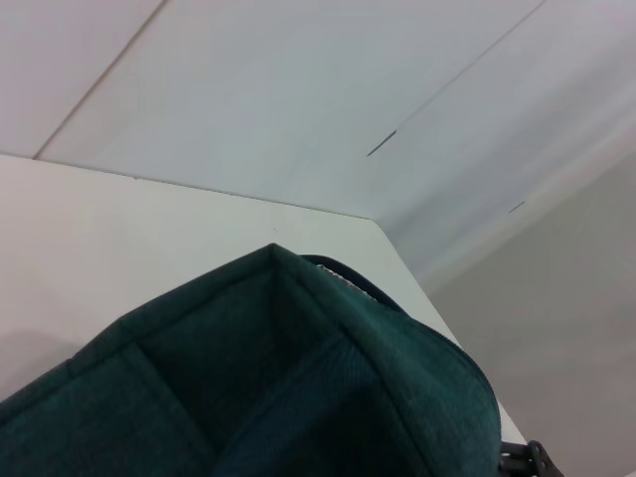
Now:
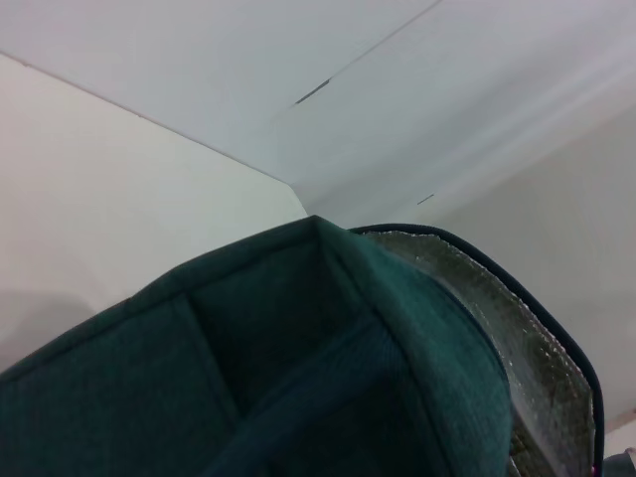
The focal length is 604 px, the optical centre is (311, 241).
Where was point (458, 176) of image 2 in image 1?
[548, 181]
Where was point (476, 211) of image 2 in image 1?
[575, 209]
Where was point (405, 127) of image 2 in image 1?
[479, 153]
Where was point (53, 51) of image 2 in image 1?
[158, 163]
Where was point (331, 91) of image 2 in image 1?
[398, 141]
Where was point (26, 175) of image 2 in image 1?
[147, 274]
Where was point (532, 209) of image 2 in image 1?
[635, 202]
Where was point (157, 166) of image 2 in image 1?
[249, 235]
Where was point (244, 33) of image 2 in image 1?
[311, 117]
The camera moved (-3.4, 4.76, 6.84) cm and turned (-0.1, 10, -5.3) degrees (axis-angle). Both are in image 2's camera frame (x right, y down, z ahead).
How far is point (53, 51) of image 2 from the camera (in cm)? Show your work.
Match in image 1: (158, 163)
Lens distortion: small
Corrected for the turn = (158, 163) rotated by (0.1, -10, 5.3) degrees = (48, 137)
Parallax in y = 137 − 51 = 86 px
Pixels from centre = 137 − 241 = -104 px
Depth = (focal length × move down − pixels from centre × move ahead) / parallax = (604 × 4.76 − (-104) × 6.84) / 86 = (2875.04 − (-711.36)) / 86 = 3586.4 / 86 = 41.7 cm
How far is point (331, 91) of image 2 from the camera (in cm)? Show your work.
Match in image 1: (398, 141)
Lens distortion: small
Corrected for the turn = (398, 141) rotated by (0.1, -10, 5.3) degrees = (301, 145)
Parallax in y = 145 − 91 = 54 px
Pixels from centre = 145 − 241 = -96 px
Depth = (focal length × move down − pixels from centre × move ahead) / parallax = (604 × 4.76 − (-96) × 6.84) / 54 = (2875.04 − (-656.64)) / 54 = 3531.68 / 54 = 65.4 cm
